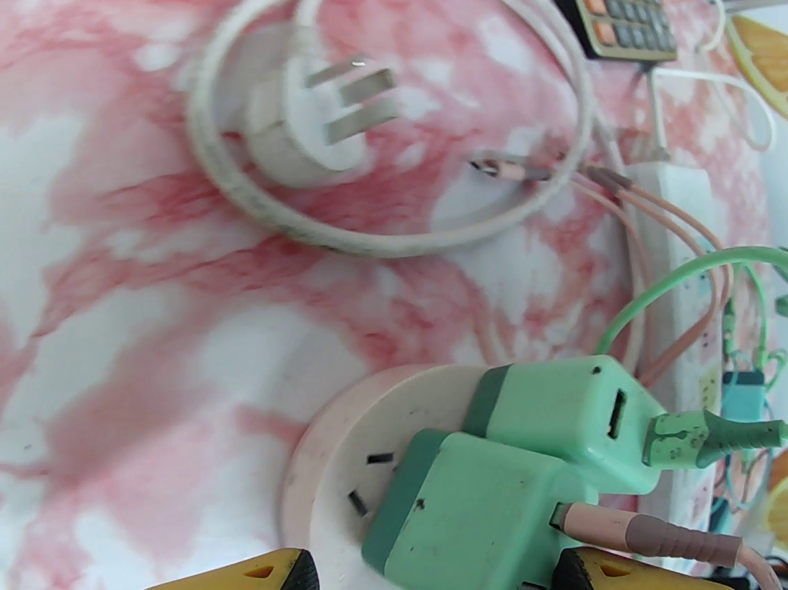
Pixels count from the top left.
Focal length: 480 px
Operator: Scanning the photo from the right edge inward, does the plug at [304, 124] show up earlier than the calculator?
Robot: no
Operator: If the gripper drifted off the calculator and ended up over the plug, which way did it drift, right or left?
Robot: left
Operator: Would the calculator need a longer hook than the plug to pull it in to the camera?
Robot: yes
